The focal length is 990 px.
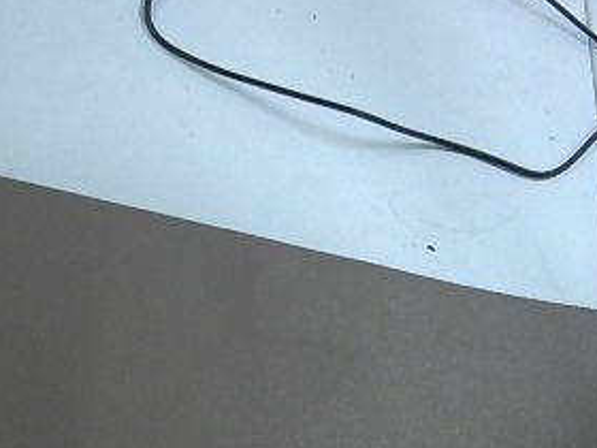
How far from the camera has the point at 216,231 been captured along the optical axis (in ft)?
1.01

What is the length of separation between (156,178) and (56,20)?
9.8 centimetres

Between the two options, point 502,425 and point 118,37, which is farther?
point 118,37

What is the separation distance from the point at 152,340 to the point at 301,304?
0.161ft

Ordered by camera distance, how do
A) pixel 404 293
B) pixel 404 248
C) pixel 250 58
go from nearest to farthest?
pixel 404 293 < pixel 404 248 < pixel 250 58

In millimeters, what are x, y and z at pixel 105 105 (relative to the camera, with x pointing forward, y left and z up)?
(458, 89, 54)

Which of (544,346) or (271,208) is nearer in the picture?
(544,346)

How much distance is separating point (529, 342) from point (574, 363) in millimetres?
16

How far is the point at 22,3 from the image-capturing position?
0.48 m

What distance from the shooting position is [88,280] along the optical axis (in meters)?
0.28

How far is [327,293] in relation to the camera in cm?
30.8

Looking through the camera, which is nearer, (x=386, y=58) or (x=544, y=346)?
(x=544, y=346)

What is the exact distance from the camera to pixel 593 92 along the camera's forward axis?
0.56 meters

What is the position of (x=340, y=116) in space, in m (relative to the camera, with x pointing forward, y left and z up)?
(0.498, -0.020, 0.053)

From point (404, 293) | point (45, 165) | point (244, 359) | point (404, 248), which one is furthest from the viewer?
point (404, 248)

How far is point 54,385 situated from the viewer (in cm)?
26.5

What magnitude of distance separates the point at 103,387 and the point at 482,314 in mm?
126

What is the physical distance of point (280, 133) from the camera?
0.48m

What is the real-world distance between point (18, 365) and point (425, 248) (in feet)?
0.81

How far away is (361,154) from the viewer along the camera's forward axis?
1.603 feet

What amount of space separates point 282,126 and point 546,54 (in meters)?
0.18

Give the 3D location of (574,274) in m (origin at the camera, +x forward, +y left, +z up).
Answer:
(0.488, -0.134, -0.025)

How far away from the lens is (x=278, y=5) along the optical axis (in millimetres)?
527
